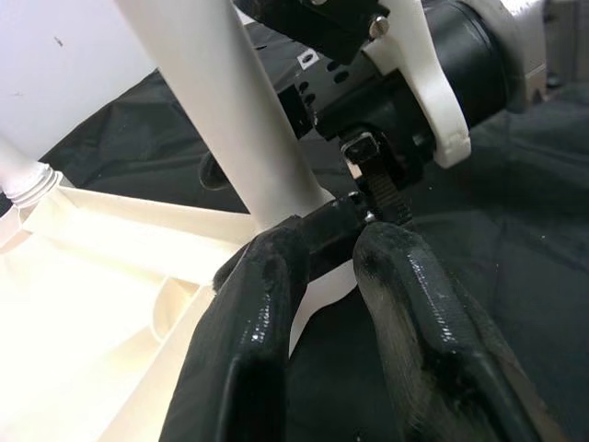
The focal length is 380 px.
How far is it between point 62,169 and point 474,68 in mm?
451

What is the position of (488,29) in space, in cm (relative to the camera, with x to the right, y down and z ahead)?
(6.6, -6.5, 12.8)

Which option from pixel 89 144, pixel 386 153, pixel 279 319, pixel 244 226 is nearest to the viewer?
pixel 279 319

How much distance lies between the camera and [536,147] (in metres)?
0.227

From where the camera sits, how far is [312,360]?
19.3 centimetres

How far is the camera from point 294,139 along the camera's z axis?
0.166 m

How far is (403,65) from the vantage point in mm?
120

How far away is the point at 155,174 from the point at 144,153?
0.055 m

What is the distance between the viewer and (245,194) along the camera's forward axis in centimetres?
17.6

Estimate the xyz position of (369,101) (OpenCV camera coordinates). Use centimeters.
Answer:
(2.5, -4.1, 13.0)

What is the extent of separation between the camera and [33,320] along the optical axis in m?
0.268

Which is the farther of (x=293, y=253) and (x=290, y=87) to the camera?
(x=290, y=87)

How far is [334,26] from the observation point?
0.340ft

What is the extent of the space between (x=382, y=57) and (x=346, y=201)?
5.3 cm

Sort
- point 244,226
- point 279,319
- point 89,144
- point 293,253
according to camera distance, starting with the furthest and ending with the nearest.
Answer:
point 89,144 → point 244,226 → point 293,253 → point 279,319

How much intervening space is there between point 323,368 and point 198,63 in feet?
0.492

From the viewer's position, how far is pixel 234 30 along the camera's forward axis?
0.136m

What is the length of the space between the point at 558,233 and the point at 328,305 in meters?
0.124

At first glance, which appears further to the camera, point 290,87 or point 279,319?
point 290,87

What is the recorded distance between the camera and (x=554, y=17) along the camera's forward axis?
122mm

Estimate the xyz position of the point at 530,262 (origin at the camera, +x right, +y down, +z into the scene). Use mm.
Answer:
(116, 22, 185)

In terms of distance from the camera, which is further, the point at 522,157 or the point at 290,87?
the point at 522,157

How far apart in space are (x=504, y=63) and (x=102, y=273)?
270 millimetres
